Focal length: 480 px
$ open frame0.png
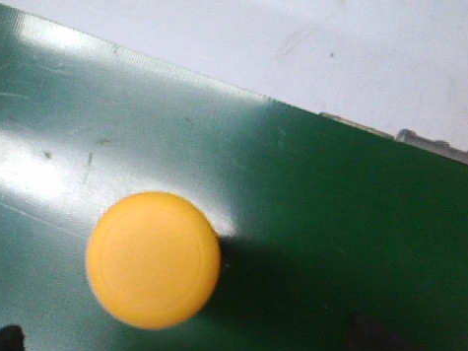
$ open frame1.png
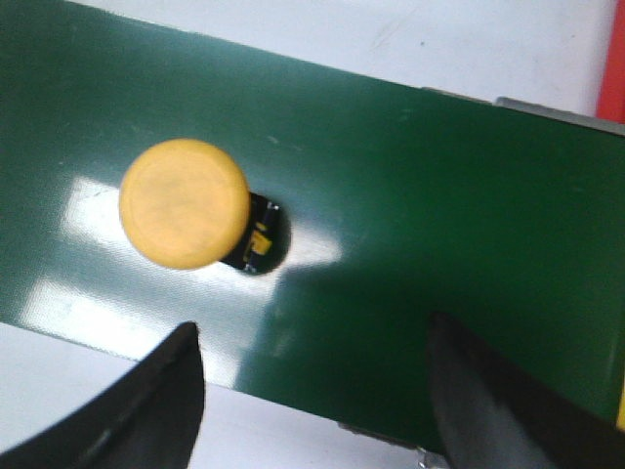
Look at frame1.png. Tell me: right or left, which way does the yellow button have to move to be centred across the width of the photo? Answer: Right
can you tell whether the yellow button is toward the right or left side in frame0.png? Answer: Left
